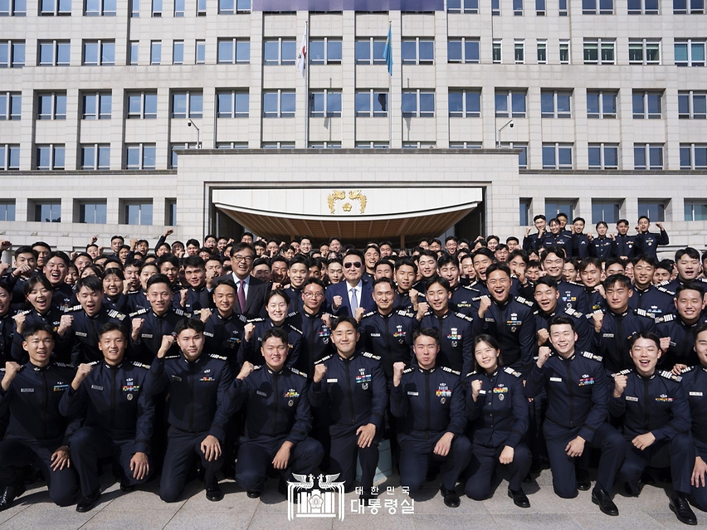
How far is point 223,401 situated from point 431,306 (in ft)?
9.95

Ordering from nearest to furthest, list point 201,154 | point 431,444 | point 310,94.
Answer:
point 431,444 → point 201,154 → point 310,94

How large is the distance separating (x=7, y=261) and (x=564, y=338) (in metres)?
21.2

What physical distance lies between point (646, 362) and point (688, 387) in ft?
1.94

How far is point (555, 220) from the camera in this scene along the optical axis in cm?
1586

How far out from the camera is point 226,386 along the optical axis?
603 centimetres

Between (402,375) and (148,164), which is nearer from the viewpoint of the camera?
(402,375)

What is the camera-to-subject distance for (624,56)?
3303cm

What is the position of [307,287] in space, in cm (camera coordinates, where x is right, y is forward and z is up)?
(-65, 697, -31)

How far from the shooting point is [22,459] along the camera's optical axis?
5506mm

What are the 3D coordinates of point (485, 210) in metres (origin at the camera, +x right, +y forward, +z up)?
(6.33, 23.81, 2.62)

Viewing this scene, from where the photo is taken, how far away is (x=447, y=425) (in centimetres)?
602

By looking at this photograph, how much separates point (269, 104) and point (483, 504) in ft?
101

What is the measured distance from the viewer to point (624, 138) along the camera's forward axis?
32121mm

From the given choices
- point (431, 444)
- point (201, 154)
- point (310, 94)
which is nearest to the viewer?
point (431, 444)

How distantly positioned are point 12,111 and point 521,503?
39854 millimetres

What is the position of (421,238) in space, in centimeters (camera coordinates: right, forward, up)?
(434, 3153, 168)

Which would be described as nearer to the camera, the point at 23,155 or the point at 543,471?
the point at 543,471

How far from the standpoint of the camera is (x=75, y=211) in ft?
106

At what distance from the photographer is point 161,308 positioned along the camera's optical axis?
6900 mm

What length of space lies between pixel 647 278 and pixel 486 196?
16.0 meters

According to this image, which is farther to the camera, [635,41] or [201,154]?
[635,41]

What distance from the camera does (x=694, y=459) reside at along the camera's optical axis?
534cm
